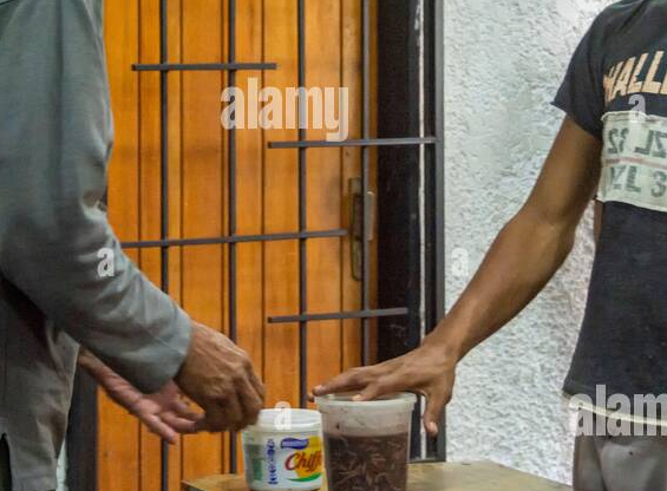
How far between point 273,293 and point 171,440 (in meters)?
1.83

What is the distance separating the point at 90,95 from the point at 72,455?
6.72ft

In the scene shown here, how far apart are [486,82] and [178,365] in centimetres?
239

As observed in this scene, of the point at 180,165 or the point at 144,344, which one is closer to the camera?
the point at 144,344

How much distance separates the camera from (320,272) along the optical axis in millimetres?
4705

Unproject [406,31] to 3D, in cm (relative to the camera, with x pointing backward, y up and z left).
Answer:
(-466, 59, -20)

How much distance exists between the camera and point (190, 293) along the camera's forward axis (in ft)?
14.7

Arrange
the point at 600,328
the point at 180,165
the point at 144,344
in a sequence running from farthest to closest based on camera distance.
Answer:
the point at 180,165, the point at 600,328, the point at 144,344

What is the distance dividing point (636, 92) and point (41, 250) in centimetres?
115

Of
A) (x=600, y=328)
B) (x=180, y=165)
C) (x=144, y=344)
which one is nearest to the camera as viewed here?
(x=144, y=344)

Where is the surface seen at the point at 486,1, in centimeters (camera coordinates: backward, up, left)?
(-475, 68, -43)

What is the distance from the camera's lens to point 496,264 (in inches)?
126

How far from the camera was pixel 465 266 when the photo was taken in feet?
15.7

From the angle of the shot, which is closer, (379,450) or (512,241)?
(379,450)

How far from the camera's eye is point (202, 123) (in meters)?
4.46

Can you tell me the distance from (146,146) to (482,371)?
3.84 feet

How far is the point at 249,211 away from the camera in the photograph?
4567 mm

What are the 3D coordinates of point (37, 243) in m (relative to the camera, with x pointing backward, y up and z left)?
(-2.34, 0.00, 0.41)

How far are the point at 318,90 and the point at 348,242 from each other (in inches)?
17.3

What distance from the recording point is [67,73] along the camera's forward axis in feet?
7.74

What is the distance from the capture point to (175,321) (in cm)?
256

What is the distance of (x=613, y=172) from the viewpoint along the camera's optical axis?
9.87 feet

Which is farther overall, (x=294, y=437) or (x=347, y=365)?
(x=347, y=365)
